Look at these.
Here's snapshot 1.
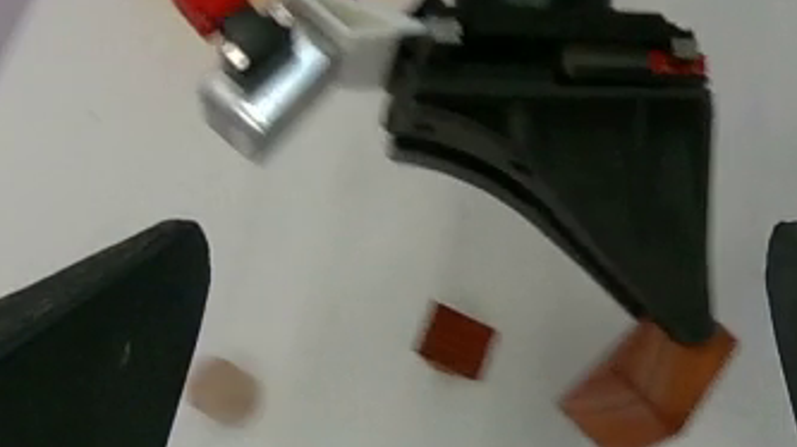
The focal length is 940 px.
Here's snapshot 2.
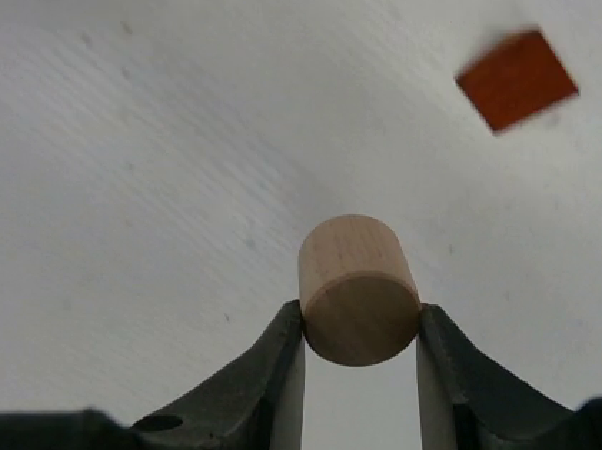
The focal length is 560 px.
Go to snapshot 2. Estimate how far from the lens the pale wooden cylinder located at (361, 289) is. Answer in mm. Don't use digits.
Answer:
One hundred twenty-nine millimetres
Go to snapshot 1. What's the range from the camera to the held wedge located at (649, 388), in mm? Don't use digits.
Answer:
Two hundred eighty millimetres
